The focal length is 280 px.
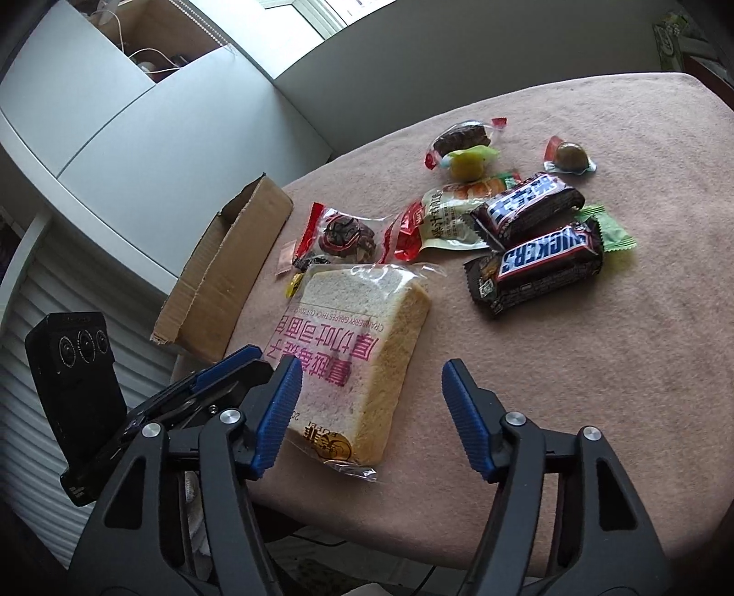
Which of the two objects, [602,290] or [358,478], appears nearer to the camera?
[602,290]

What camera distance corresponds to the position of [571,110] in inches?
6.82

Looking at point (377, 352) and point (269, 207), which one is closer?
point (377, 352)

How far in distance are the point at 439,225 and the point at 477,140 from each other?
85 millimetres

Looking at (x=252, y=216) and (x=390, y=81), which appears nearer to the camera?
(x=252, y=216)

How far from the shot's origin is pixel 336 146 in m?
0.817

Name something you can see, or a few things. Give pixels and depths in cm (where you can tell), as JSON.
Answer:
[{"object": "white cupboard", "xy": [137, 137]}, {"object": "open cardboard box", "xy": [229, 266], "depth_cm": 28.9}]

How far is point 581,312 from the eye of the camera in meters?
0.107

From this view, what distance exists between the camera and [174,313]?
1.185 feet

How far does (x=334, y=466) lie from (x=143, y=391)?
0.573 m

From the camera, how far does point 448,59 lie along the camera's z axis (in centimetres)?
50.3

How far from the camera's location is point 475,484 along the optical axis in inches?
3.78

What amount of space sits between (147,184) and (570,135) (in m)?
0.621

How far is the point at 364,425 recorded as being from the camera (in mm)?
120

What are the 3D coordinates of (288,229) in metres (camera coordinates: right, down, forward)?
(-0.103, -0.078, 0.350)

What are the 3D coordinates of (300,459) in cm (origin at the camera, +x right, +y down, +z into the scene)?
(-4.4, 10.9, 15.5)

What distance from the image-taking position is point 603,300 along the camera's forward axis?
102mm

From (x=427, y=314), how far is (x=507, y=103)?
258mm
